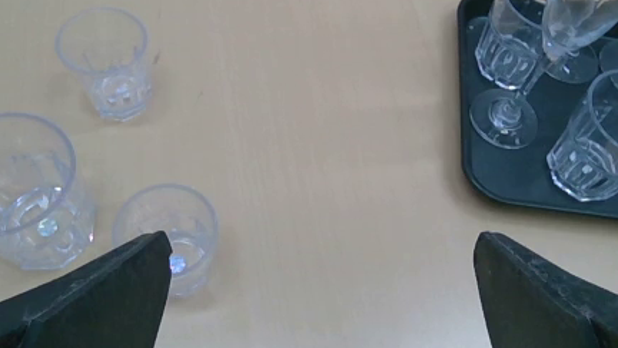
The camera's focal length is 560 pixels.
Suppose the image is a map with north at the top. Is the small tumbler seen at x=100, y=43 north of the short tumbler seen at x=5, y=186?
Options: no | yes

yes

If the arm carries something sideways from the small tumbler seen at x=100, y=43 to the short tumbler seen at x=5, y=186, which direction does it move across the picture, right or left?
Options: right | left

left

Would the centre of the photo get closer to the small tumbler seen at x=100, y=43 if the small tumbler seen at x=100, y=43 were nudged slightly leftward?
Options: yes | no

no

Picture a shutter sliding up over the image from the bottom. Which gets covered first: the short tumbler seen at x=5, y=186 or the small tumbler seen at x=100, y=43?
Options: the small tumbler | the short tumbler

the short tumbler

